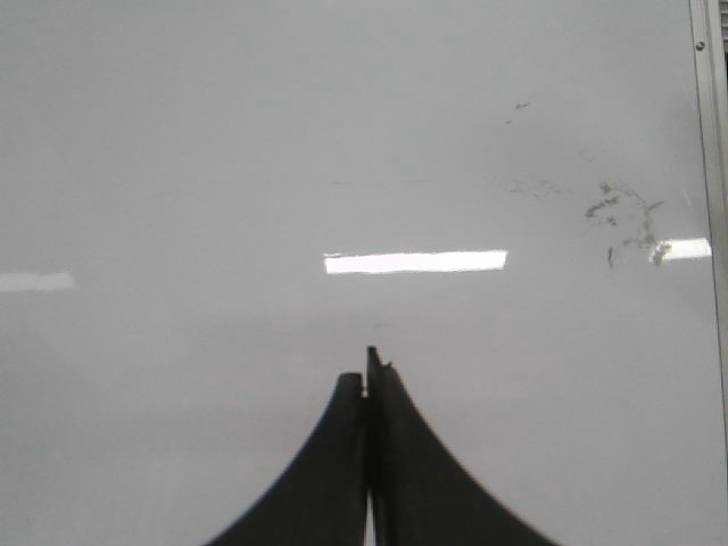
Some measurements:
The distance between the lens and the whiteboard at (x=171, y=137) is 0.40 meters.
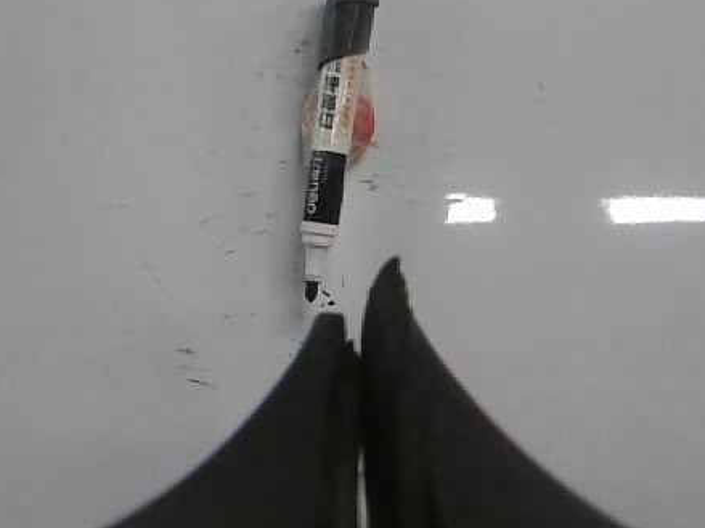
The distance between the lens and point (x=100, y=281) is 0.33 meters.
